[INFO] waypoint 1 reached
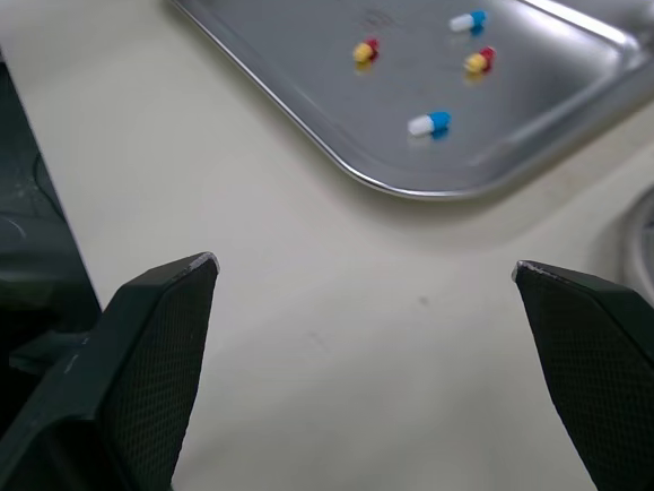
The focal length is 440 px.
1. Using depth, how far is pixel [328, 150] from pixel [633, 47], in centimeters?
18.3 cm
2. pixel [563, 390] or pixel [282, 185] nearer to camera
Pixel [563, 390]
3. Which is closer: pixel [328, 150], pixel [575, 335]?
Pixel [575, 335]
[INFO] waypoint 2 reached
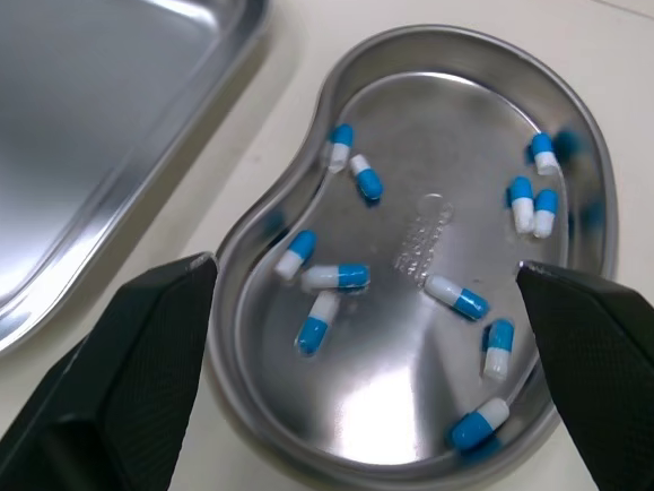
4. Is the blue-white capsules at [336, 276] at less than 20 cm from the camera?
Yes
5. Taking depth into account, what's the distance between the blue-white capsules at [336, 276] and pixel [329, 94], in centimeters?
6.9 cm
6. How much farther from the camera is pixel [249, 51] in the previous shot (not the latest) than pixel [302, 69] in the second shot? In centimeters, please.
3.6 cm
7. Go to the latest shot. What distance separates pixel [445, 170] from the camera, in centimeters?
18.0 cm
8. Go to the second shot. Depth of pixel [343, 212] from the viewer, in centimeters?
16.7 cm
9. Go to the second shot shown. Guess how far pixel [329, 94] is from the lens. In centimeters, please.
16.7 cm
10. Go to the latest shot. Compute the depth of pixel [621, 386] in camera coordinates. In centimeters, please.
6.6 cm
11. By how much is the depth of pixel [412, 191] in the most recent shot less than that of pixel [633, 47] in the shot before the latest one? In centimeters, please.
5.5 cm
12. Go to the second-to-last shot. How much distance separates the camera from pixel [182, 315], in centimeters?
8.0 cm
